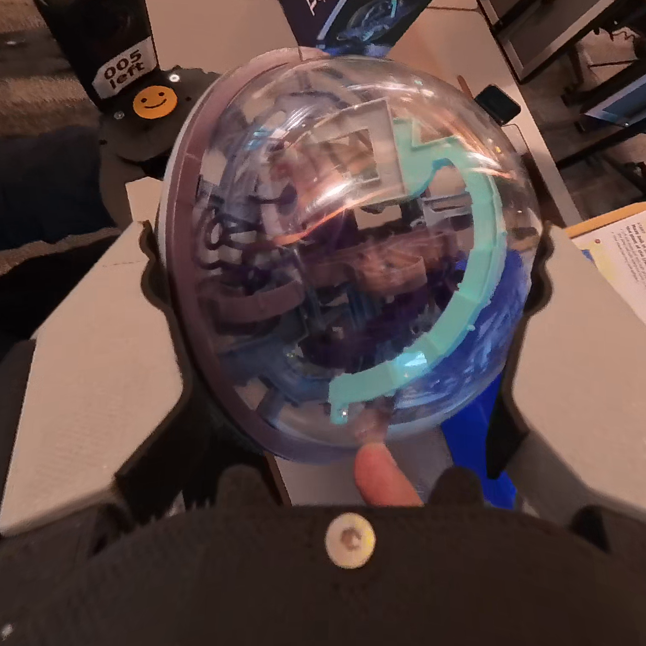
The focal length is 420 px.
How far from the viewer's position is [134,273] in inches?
4.05

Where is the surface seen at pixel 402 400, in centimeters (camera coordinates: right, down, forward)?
(2.5, 2.2, 13.6)

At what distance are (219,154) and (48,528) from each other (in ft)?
0.319

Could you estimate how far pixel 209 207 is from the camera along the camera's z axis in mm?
121

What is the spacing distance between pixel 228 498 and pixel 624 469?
0.186 feet

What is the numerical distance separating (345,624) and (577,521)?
37mm

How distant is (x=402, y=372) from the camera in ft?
0.431

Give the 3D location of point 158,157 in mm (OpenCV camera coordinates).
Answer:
(-93, -96, 232)

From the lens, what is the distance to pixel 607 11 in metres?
0.692

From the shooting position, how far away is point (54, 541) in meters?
0.061

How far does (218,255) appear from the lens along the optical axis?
0.122 meters

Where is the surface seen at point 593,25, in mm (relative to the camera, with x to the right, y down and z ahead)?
(544, -595, 722)

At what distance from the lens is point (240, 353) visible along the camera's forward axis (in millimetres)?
127

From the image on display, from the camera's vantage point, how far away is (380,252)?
124 millimetres

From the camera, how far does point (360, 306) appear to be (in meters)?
0.127

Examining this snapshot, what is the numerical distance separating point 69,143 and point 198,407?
37.3 centimetres
